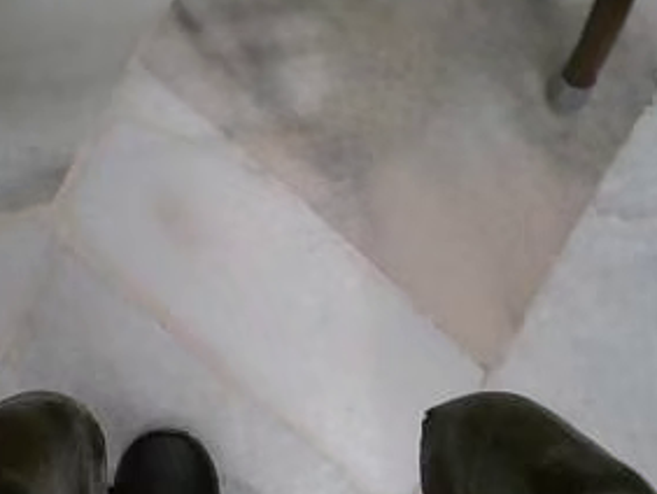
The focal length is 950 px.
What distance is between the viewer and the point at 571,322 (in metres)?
0.67

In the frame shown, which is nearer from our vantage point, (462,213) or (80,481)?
(80,481)

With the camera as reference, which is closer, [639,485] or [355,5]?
[639,485]

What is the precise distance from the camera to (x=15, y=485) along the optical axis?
73 millimetres

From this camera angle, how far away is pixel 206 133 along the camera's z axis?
25.64 inches

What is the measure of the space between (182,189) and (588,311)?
0.968ft

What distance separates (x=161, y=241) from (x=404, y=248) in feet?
0.55

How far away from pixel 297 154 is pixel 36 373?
234 mm

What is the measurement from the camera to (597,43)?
62.6 centimetres

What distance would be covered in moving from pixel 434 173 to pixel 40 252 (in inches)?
10.88

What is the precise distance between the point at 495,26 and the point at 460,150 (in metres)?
0.09

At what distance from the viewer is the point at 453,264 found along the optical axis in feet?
2.18

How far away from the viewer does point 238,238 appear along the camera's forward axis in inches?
25.49

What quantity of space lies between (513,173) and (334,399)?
19.9 centimetres

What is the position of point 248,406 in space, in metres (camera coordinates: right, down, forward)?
(-0.056, 0.110, 0.637)

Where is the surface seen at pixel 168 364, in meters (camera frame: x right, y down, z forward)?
(-0.111, 0.081, 0.633)

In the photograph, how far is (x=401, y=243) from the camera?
661 mm

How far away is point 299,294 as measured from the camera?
25.56 inches

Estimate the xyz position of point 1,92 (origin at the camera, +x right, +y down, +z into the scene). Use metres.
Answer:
(-0.225, -0.106, 0.635)

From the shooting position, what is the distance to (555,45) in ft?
2.24
